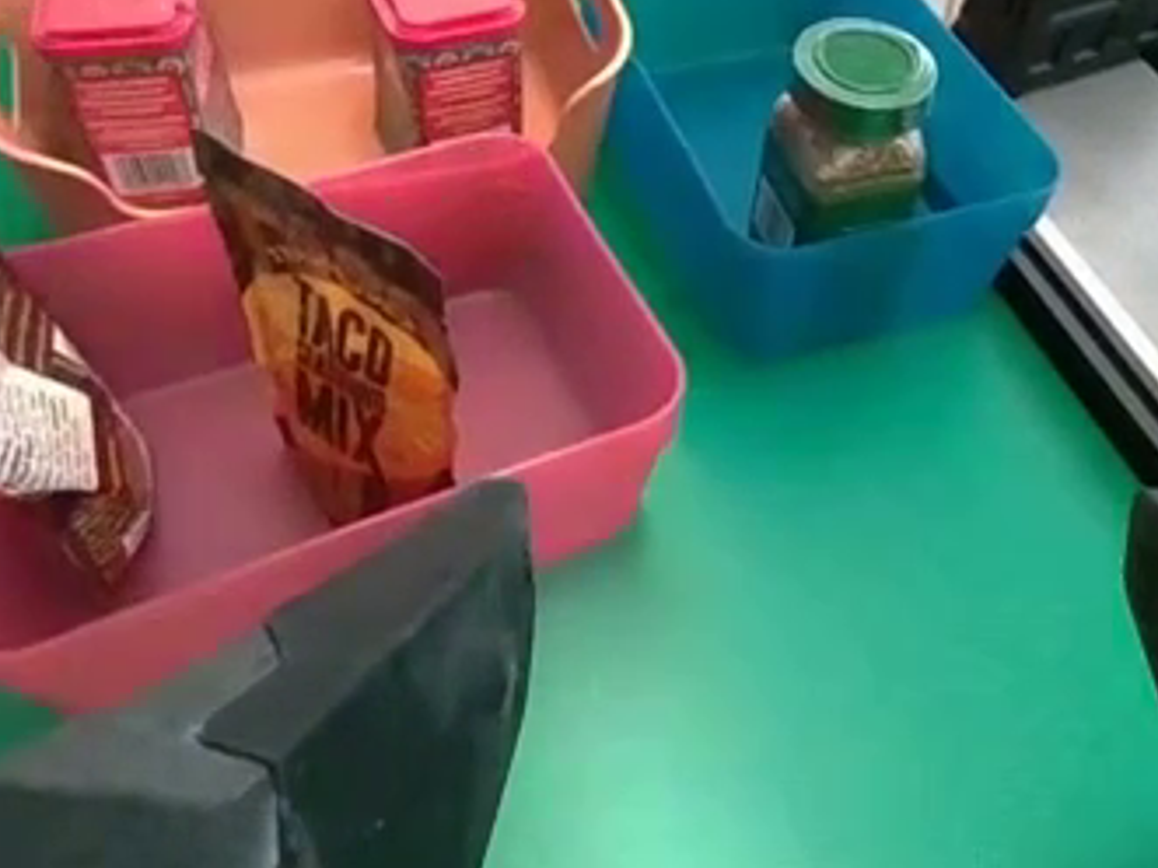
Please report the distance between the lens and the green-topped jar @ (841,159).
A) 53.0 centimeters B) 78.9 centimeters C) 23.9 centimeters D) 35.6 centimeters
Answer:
D)
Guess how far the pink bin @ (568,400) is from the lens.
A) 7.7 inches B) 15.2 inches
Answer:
B)
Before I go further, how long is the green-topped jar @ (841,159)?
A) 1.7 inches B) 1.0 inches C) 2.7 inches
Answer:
C)
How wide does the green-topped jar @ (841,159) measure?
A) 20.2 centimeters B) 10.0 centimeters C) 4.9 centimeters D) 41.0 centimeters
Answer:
C)
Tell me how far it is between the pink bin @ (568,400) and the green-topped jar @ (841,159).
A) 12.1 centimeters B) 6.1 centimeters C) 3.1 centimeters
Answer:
A)
